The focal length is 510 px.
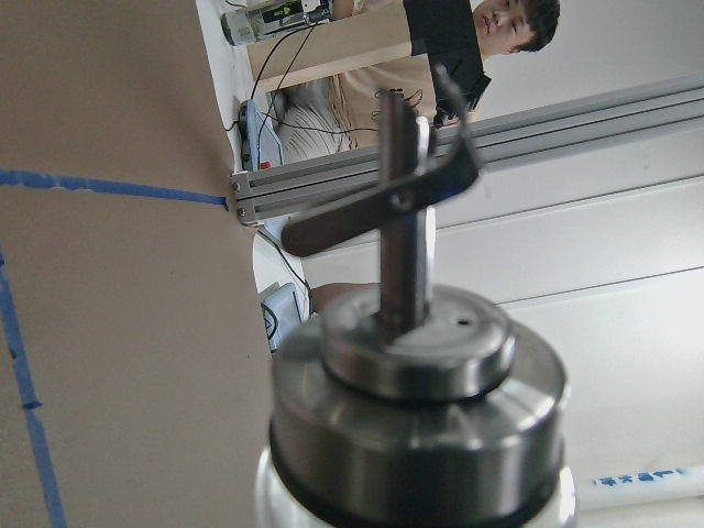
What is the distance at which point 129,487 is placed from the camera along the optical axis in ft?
1.117

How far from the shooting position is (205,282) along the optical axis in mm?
516

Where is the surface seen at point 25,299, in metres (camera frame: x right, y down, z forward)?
(-0.184, 0.021, 0.285)

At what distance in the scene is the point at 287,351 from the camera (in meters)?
0.166

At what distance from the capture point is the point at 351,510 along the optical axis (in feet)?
0.432

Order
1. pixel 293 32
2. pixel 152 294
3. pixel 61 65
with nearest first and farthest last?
pixel 61 65
pixel 152 294
pixel 293 32

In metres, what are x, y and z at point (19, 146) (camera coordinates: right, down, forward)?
(-0.199, -0.069, 0.303)

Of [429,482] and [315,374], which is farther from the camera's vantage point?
[315,374]

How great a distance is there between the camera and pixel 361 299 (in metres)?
0.172

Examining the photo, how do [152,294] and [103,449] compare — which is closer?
[103,449]

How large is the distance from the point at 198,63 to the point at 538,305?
223.7 cm

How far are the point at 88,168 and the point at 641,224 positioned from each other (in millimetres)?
2581

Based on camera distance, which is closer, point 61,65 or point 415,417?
point 415,417

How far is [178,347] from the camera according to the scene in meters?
0.440

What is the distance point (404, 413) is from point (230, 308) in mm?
460

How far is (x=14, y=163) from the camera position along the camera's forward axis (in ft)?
0.975

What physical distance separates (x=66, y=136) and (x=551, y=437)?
353 mm

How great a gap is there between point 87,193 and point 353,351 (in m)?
0.294

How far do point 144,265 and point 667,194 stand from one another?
259.0cm

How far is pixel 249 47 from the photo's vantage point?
124.9 centimetres

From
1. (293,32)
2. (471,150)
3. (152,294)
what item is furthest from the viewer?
(293,32)

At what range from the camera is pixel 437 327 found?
0.495 feet

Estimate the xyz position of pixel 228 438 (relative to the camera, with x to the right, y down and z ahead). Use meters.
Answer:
(-0.124, 0.174, 0.503)
